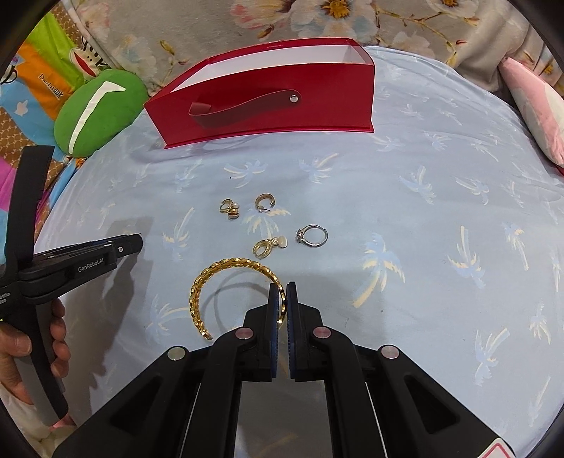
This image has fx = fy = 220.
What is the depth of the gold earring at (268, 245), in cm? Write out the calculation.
Actual span ≈ 2.9 cm
Opposite edges: (253, 253), (285, 237)
Apparent span = √((285 − 253)² + (253 − 237)²) = 36 px
Distance from the camera = focal length × actual span ÷ apparent span = 220 × 2.9 ÷ 36 = 17.7 cm
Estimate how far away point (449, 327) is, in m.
0.11
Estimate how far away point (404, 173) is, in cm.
19.5
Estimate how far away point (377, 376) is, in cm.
6.1
